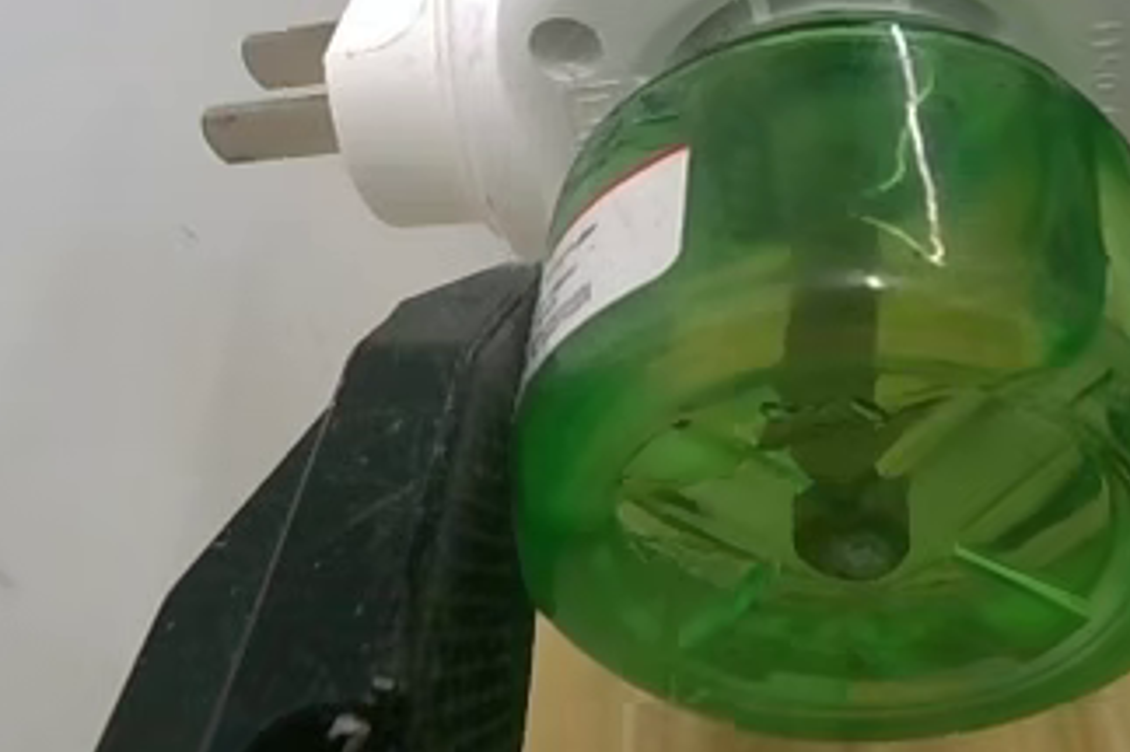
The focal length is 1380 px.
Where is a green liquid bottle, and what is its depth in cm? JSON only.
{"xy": [879, 459], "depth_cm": 7.4}
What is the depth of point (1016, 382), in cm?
7.0
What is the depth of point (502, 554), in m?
0.078
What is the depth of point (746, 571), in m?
0.079
